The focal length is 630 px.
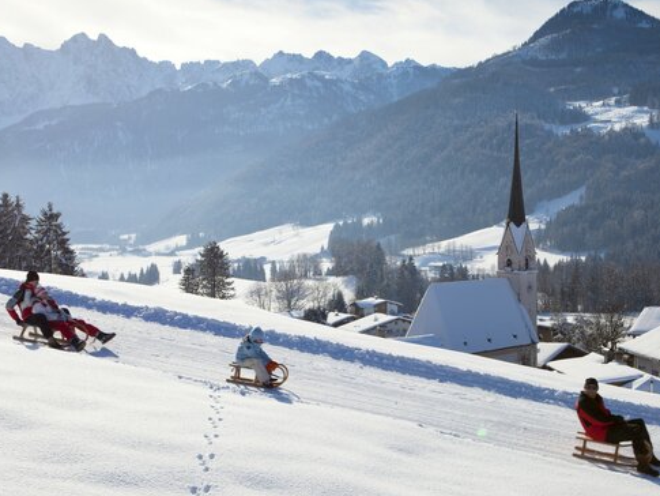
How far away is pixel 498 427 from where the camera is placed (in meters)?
12.1

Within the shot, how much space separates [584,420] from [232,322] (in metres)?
10.3

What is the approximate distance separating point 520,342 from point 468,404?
1256 inches

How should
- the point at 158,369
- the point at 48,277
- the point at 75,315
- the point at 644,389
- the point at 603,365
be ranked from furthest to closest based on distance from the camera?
1. the point at 603,365
2. the point at 644,389
3. the point at 48,277
4. the point at 75,315
5. the point at 158,369

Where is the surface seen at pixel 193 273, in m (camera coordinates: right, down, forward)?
(-14.44, 2.69, 67.72)

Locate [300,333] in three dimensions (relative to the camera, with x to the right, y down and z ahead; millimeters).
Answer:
(-852, 2435, 18151)

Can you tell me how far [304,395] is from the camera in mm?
12290

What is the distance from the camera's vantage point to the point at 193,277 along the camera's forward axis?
66.9 meters

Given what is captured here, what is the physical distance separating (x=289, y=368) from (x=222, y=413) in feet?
19.2

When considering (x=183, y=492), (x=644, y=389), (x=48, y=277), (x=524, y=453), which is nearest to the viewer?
(x=183, y=492)

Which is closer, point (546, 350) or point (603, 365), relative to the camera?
point (603, 365)

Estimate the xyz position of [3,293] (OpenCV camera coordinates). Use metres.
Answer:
(-9.39, 1.32, 18.47)

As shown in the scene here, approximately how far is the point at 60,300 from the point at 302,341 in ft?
24.8

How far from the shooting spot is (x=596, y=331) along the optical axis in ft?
257

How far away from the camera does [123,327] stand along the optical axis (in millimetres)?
16613

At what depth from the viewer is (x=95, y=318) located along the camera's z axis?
1756 cm

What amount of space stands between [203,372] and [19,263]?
1799 inches

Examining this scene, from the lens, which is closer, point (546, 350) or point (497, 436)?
point (497, 436)

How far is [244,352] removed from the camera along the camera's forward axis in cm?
1254

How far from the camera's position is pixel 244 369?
1380 cm

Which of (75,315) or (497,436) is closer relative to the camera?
(497,436)

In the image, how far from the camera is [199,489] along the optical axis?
6279 mm

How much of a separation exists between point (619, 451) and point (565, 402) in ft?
11.1
